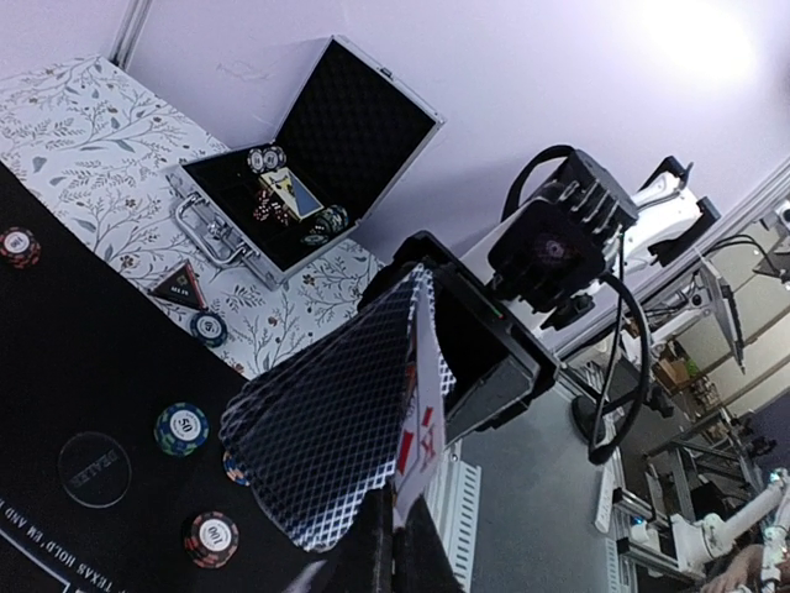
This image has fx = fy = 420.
Query: Need the left-right offset of the round black disc at pixel (94, 468) wrt the fingertips. No need to be exact.
Result: left 23cm
Query: how far ahead along the gripper direction is the round black disc at pixel (94, 468)
No need to be exact.
Result: 10cm
